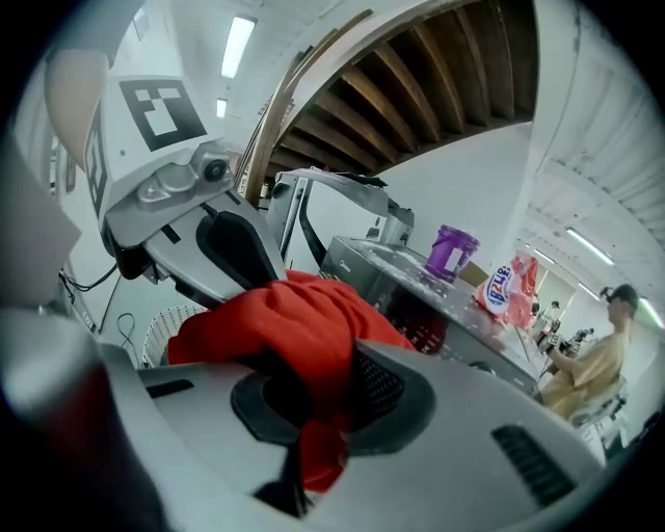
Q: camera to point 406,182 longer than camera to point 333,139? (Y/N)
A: Y
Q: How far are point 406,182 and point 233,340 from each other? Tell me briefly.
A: Straight line: 1.97 meters.
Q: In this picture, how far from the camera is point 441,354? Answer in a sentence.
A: It's about 0.23 meters away.
